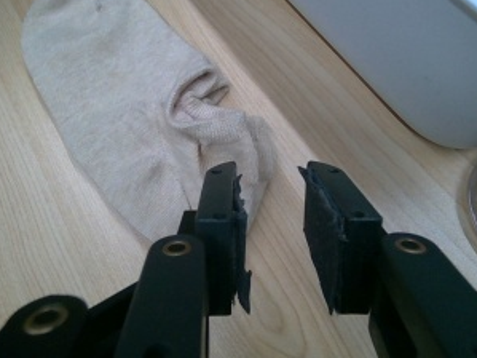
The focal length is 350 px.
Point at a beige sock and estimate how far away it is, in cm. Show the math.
Position in the image: (131, 87)
Edges: (80, 166), (202, 56)
Size in pixels = sqrt((202 - 80)^2 + (166 - 56)^2) = 164 px
Real size ≈ 8.8 cm
Depth = focal length * real size / size in pixels = 350 * 8.8 / 164 = 18.8 cm
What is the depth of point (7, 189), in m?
0.18
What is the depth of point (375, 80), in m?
0.17
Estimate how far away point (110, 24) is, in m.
0.21
